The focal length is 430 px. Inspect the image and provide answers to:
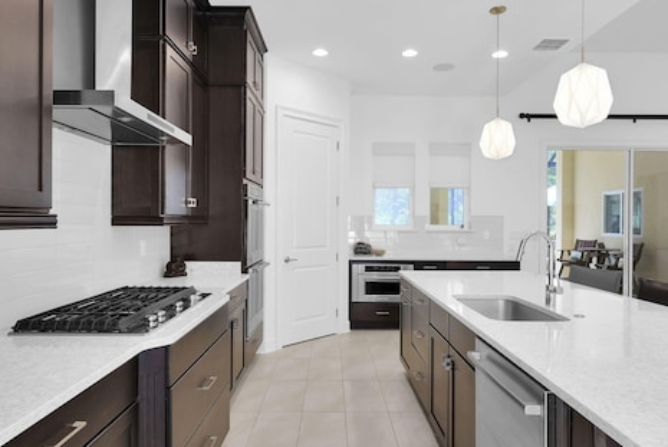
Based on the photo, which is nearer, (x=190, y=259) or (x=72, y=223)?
(x=72, y=223)

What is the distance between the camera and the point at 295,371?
12.1 ft

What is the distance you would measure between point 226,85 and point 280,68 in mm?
1222

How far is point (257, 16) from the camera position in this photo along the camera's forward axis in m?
3.51

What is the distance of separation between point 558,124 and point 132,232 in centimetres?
536

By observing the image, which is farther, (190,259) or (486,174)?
(486,174)

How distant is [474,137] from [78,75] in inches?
201

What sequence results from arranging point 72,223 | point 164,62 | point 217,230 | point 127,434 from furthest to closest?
point 217,230, point 164,62, point 72,223, point 127,434

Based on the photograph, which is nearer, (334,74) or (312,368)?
(312,368)

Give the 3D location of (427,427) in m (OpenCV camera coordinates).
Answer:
(0.59, 1.28, 2.70)

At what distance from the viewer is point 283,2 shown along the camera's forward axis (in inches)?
129

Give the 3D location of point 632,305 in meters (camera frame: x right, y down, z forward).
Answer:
(1.44, 0.40, 2.07)

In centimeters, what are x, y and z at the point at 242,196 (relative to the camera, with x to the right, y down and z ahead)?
(-70, -21, 327)

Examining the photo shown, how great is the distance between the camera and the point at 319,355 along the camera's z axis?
413 centimetres

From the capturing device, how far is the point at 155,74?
2.40 meters

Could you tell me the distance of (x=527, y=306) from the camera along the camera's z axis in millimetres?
2215

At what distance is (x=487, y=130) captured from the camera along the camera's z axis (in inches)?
152

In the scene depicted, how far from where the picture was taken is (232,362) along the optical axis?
2.76 metres

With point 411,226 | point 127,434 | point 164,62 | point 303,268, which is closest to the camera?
point 127,434

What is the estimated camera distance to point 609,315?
1855 millimetres

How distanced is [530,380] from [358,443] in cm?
155

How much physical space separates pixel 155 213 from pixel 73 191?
1.46 ft

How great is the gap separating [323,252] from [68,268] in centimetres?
303
